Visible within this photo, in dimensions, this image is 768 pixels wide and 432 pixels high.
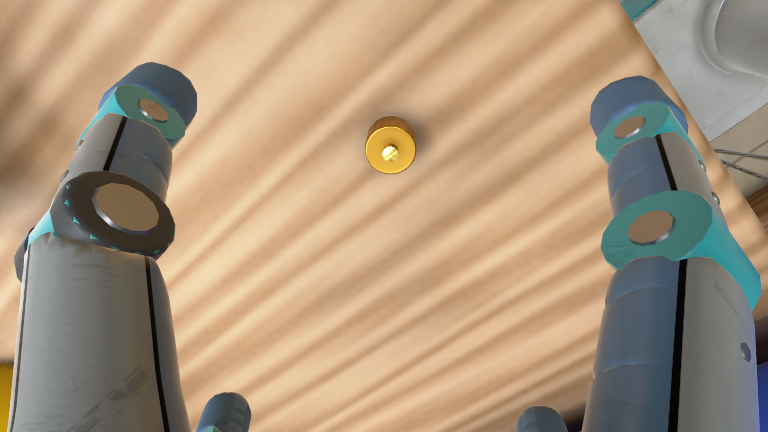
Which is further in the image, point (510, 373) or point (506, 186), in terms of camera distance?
point (510, 373)

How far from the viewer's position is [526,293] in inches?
11.05

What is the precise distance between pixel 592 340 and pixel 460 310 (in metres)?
0.094

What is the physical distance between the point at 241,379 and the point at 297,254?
0.121 metres

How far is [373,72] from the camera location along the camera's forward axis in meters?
0.221

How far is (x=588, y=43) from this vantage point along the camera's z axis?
0.695 ft

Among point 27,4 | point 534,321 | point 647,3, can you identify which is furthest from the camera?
point 647,3

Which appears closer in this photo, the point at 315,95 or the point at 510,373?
the point at 315,95

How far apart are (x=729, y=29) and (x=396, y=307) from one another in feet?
2.197

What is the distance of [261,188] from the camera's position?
25.2 cm

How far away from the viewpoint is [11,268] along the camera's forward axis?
11.15 inches

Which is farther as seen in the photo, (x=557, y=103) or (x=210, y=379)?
(x=210, y=379)

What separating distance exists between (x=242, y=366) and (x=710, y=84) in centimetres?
81.6

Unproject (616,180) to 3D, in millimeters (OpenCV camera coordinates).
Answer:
(39, -6, 75)

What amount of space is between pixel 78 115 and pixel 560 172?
262mm

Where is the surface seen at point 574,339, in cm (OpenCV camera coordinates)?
(12.9, 8.3, 29.7)

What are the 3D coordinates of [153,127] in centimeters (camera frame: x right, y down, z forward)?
(-4.1, -1.6, 7.8)

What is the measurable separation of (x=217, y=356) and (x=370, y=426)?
129mm

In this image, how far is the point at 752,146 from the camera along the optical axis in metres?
1.005

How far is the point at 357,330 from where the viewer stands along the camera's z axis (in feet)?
0.981

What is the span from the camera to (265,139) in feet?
0.783

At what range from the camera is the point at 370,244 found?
26.7 centimetres

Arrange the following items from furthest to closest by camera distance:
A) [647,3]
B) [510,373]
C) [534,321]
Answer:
[647,3], [510,373], [534,321]
